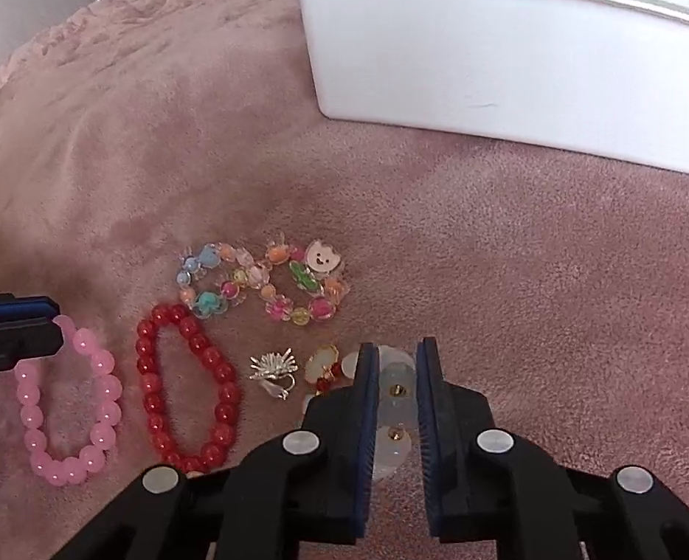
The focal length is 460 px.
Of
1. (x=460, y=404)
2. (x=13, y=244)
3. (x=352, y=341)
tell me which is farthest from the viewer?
(x=13, y=244)

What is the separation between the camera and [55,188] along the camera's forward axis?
25.1 centimetres

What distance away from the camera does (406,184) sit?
0.752 ft

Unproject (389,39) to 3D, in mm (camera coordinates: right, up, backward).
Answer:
(20, 119, -202)

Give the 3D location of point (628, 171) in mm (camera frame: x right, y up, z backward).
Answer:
(150, 56, -202)

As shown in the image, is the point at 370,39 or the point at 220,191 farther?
the point at 220,191

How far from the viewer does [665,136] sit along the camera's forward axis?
186 mm

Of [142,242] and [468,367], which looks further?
[142,242]

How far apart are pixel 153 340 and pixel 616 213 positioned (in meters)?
0.229

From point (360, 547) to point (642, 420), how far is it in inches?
4.21

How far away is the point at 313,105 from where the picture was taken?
0.277 metres

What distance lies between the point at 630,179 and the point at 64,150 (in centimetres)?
35.9

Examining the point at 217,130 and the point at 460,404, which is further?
the point at 217,130

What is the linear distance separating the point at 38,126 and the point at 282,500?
0.484 metres

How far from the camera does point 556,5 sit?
0.155 meters

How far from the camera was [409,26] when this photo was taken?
0.192m

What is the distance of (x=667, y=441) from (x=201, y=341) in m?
0.193

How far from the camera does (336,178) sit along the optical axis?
0.779 ft

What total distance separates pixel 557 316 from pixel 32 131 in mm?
505

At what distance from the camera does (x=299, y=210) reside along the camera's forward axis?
0.229 m

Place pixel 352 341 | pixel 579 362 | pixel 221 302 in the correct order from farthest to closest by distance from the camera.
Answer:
pixel 221 302 → pixel 352 341 → pixel 579 362

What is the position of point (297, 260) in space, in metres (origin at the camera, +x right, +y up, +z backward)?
(-0.022, 0.009, -0.213)

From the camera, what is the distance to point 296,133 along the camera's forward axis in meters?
0.262
